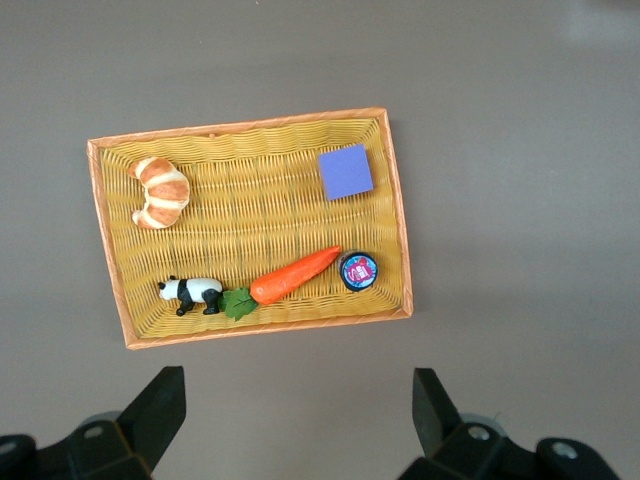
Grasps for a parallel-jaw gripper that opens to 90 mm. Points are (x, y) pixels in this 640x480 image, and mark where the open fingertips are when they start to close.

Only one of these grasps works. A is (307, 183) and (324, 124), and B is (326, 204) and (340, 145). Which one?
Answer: B

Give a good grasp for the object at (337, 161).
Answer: [[314, 181], [373, 166]]

